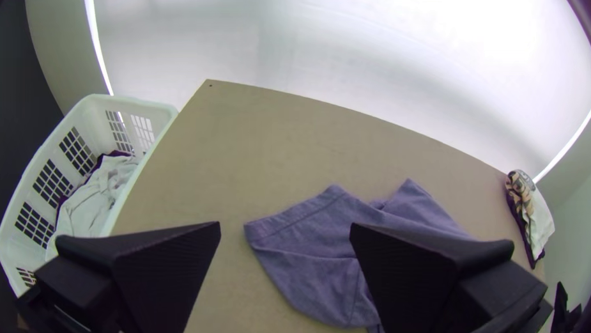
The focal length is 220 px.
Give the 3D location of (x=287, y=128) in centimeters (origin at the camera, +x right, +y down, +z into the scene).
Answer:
(-1.5, -7.2, 41.4)

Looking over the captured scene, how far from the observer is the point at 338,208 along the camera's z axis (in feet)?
1.044

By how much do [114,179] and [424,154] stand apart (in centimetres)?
75.7

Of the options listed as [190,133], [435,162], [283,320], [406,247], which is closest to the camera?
[406,247]

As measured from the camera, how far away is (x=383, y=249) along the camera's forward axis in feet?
0.247

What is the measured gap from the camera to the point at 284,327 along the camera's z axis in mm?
218

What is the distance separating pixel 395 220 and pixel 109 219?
17.08 inches

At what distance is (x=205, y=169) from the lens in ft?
1.084

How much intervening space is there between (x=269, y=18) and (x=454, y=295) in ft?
1.619

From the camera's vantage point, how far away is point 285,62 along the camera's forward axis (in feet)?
1.532

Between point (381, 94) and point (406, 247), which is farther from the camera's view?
point (381, 94)

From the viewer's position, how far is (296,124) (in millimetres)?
424

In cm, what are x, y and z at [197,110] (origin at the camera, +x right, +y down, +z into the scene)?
(-19.8, -11.4, 40.5)

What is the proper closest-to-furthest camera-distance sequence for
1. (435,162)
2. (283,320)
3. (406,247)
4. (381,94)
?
(406,247)
(283,320)
(435,162)
(381,94)

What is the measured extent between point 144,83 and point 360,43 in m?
0.605

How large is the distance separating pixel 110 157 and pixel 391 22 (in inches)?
32.27

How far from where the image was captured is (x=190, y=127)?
376 mm

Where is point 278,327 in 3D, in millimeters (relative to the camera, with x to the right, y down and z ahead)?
(-19, 196, 216)

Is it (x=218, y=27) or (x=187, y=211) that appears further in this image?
(x=218, y=27)

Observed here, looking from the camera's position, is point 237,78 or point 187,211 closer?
point 187,211

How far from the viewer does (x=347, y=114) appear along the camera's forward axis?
18.66 inches

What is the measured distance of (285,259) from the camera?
265 mm

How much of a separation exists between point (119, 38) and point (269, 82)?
46.9cm
